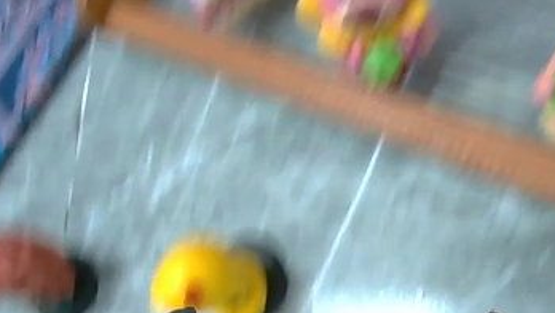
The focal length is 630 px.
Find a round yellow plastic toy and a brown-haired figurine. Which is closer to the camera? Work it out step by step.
Round yellow plastic toy: at (235, 283), depth ≈ 27.3 cm
Brown-haired figurine: at (15, 264), depth ≈ 30.2 cm
Depths: 27.3 < 30.2
Closer to the camera: round yellow plastic toy
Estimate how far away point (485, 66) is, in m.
0.299
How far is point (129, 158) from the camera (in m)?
0.359
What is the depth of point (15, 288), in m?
0.304
